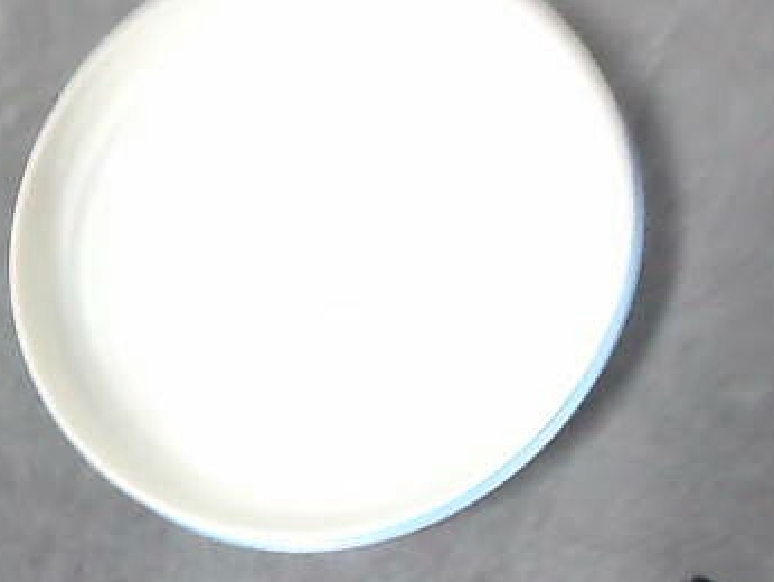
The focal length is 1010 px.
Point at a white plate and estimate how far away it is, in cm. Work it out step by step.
Pixel: (323, 229)
Edges: (85, 455), (567, 27)
Size in pixels = √((567 - 85)² + (455 - 27)²) = 645 px
Actual size ≈ 20.5 cm
Depth = focal length × actual size / size in pixels = 1010 × 20.5 / 645 = 32.1 cm
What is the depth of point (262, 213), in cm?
35.3
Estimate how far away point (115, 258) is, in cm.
36.2
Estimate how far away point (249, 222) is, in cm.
35.3
